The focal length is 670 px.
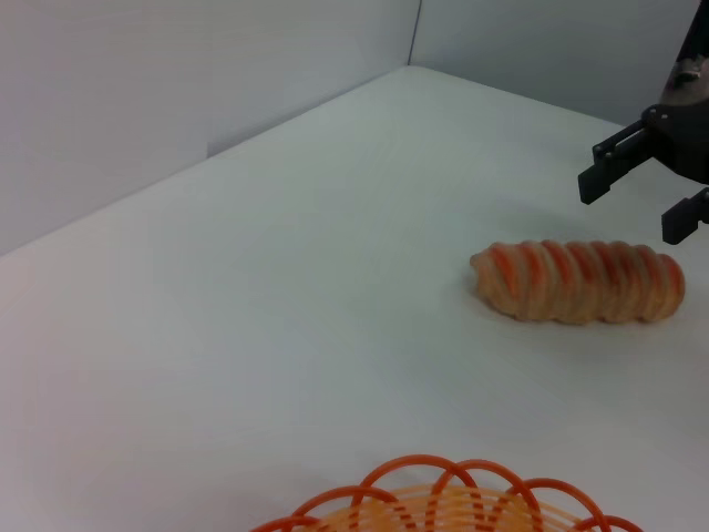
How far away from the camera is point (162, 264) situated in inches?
16.71

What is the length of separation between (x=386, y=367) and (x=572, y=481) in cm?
10.9

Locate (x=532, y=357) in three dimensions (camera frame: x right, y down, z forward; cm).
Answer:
(10.9, 5.2, 39.9)

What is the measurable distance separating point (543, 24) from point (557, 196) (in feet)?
0.978

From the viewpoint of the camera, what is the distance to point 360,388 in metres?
0.357

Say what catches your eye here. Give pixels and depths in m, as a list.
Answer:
- bread (576, 283): 0.410 m

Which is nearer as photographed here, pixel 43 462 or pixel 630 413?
pixel 43 462

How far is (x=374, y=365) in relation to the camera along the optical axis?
0.374 metres

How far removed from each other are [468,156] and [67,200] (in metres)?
0.355

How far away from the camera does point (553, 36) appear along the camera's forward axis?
782 mm

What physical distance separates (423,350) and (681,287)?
0.573 ft

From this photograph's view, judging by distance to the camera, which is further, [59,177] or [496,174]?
[496,174]

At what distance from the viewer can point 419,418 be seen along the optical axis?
1.134 feet

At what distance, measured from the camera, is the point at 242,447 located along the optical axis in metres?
0.316

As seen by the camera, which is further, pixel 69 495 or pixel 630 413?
pixel 630 413

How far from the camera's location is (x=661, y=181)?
0.640m

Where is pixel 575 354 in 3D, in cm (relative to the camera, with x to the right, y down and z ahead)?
(13.7, 5.1, 40.6)

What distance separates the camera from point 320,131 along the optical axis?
2.074 ft
